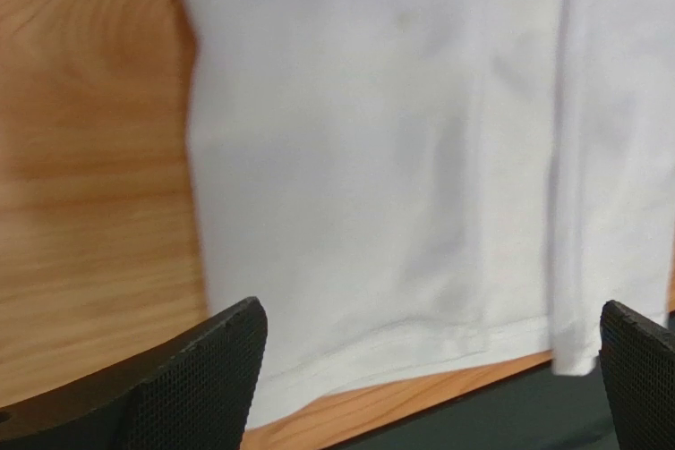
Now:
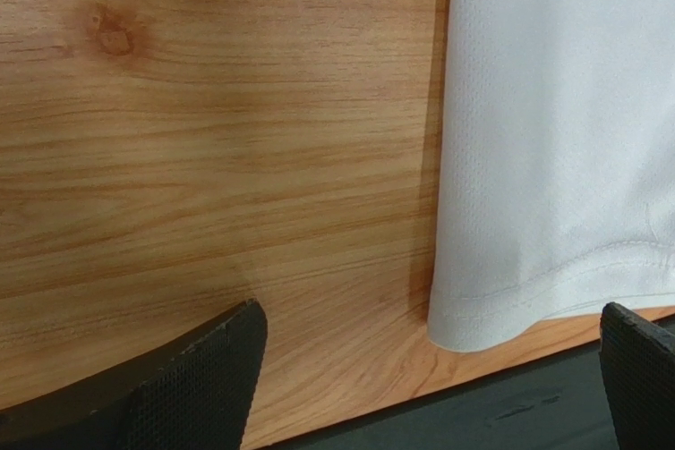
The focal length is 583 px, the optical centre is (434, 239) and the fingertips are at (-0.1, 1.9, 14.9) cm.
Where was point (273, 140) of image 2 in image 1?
[66, 299]
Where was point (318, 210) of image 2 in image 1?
[113, 346]
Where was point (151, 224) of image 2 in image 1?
out of view
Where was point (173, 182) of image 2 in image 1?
out of view
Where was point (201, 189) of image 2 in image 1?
[8, 342]
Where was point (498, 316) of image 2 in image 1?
[273, 397]
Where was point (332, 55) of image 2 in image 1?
[106, 233]
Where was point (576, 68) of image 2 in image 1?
[321, 199]
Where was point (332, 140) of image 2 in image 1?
[117, 293]
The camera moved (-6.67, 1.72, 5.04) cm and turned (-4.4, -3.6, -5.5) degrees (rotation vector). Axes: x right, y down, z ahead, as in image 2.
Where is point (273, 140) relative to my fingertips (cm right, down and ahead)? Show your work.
Match in image 1: (66, 299)
Lens distortion: small
Without the rotation = (66, 299) rotated by (4.4, 3.6, 5.5) degrees = (114, 220)
Disparity in x = 114 - 273 = -159 px
Pixels from centre = 114 - 434 = -320 px
Depth = (focal length * move right - pixels from centre * move ahead) / disparity = (583 * (-6.67) - (-320) * 5.04) / (-159) = (-3888.61 - (-1612.8)) / (-159) = -2275.81 / (-159) = 14.3 cm
Right of the camera = (x - centre x) * depth / focal length = (273 - 434) * 14.3 / 583 = -3.9 cm
Down from the camera = (y - centre y) * depth / focal length = (140 - 239) * 14.3 / 583 = -2.4 cm
Offset = (right, down, depth) - fingertips = (-3.9, -2.4, 14.3) - (-0.1, 1.9, 14.9) = (-3.8, -4.3, -0.6) cm
Would the fingertips close on that exact spot? no
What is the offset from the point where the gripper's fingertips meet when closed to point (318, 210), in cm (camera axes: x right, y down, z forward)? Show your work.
Match in image 1: (113, 346)
Lens distortion: small
Without the rotation = (113, 346) rotated by (4.4, 3.6, 5.5) degrees = (156, 270)
Disparity in x = 156 - 318 = -162 px
Pixels from centre = 156 - 434 = -278 px
Depth = (focal length * move right - pixels from centre * move ahead) / disparity = (583 * (-6.67) - (-278) * 5.04) / (-162) = (-3888.61 - (-1401.12)) / (-162) = -2487.49 / (-162) = 15.4 cm
Right of the camera = (x - centre x) * depth / focal length = (318 - 434) * 15.4 / 583 = -3.1 cm
Down from the camera = (y - centre y) * depth / focal length = (210 - 239) * 15.4 / 583 = -0.8 cm
Offset = (right, down, depth) - fingertips = (-3.1, -0.8, 15.4) - (-0.1, 1.9, 14.9) = (-3.0, -2.7, 0.5) cm
Would the fingertips close on that exact spot? no
